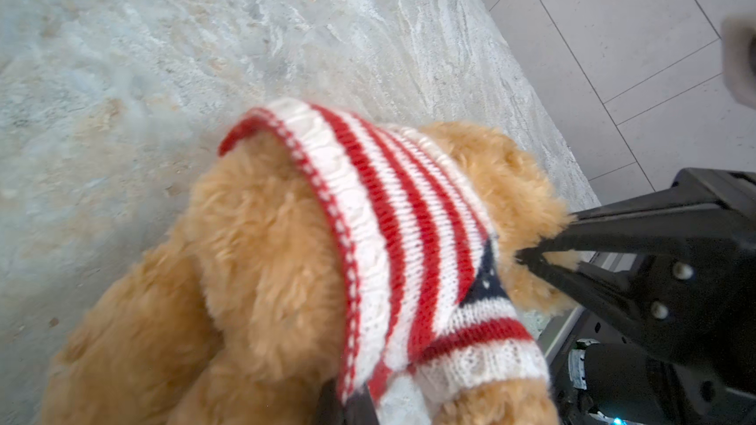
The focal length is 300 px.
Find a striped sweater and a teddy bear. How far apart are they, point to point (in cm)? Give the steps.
Striped sweater: at (433, 323), depth ~ 9.6 cm
Teddy bear: at (345, 240), depth ~ 7.9 cm
Difference across the image ~ 3.9 cm
Depth difference = 9.6 - 7.9 = 1.7 cm
Distance = sqrt(difference across the image**2 + depth difference**2) = sqrt(3.9**2 + 1.7**2) = 4.3 cm
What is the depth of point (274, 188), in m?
0.087
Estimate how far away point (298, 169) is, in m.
0.086
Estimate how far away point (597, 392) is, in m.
0.282
